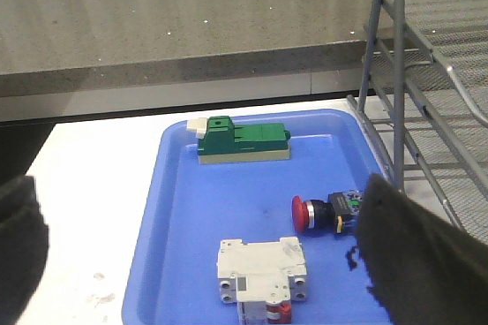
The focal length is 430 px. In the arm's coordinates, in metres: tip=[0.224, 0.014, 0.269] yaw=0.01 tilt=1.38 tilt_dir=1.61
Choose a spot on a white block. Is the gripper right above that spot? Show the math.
White block: pixel (264, 277)
Going straight down, the gripper lands: below the picture
Offset right in the picture ≈ 0.024 m
Offset up in the picture ≈ 0.157 m
Picture right, in the arm's axes = (cos(yaw), sin(yaw)) = (cos(0.01), sin(0.01)) = (1.000, 0.010)
Picture up, in the arm's axes = (-sin(yaw), cos(yaw)) = (-0.010, 1.000)
Move = offset right × picture right + offset up × picture up = 0.024 × (1.000, 0.010) + 0.157 × (-0.010, 1.000) = (0.022, 0.157) m
New position = tip + move = (0.224, 0.014) + (0.022, 0.157) = (0.246, 0.171) m
Distance to move = √(0.022² + 0.157²) = 0.159 m
Lined up (within 0.02 m)? 0.159 ≥ 0.02, so no
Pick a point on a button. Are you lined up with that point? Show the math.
Button: pixel (323, 212)
Going straight down, the gripper lands: below the picture
Offset right in the picture ≈ 0.089 m
Offset up in the picture ≈ 0.233 m
Picture right, in the arm's axes = (cos(yaw), sin(yaw)) = (cos(0.01), sin(0.01)) = (1.000, 0.010)
Picture up, in the arm's axes = (-sin(yaw), cos(yaw)) = (-0.010, 1.000)
Move = offset right × picture right + offset up × picture up = 0.089 × (1.000, 0.010) + 0.233 × (-0.010, 1.000) = (0.087, 0.234) m
New position = tip + move = (0.224, 0.014) + (0.087, 0.234) = (0.311, 0.248) m
Distance to move = √(0.087² + 0.234²) = 0.250 m
Lined up (within 0.02 m)? 0.250 ≥ 0.02, so no
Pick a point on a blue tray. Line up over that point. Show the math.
Blue tray: pixel (181, 185)
Going straight down, the gripper lands: below the picture
Offset right in the picture ≈ -0.061 m
Offset up in the picture ≈ 0.326 m
Picture right, in the arm's axes = (cos(yaw), sin(yaw)) = (cos(0.01), sin(0.01)) = (1.000, 0.010)
Picture up, in the arm's axes = (-sin(yaw), cos(yaw)) = (-0.010, 1.000)
Move = offset right × picture right + offset up × picture up = -0.061 × (1.000, 0.010) + 0.326 × (-0.010, 1.000) = (-0.064, 0.325) m
New position = tip + move = (0.224, 0.014) + (-0.064, 0.325) = (0.160, 0.339) m
Distance to move = √((-0.064)² + 0.325²) = 0.331 m
Already lined up (within 0.02 m)? 0.331 ≥ 0.02, so no
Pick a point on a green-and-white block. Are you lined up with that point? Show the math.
Green-and-white block: pixel (242, 141)
Going straight down, the gripper lands: below the picture
Offset right in the picture ≈ 0.020 m
Offset up in the picture ≈ 0.364 m
Picture right, in the arm's axes = (cos(yaw), sin(yaw)) = (cos(0.01), sin(0.01)) = (1.000, 0.010)
Picture up, in the arm's axes = (-sin(yaw), cos(yaw)) = (-0.010, 1.000)
Move = offset right × picture right + offset up × picture up = 0.020 × (1.000, 0.010) + 0.364 × (-0.010, 1.000) = (0.016, 0.364) m
New position = tip + move = (0.224, 0.014) + (0.016, 0.364) = (0.240, 0.378) m
Distance to move = √(0.016² + 0.364²) = 0.364 m
Lined up (within 0.02 m)? 0.364 ≥ 0.02, so no
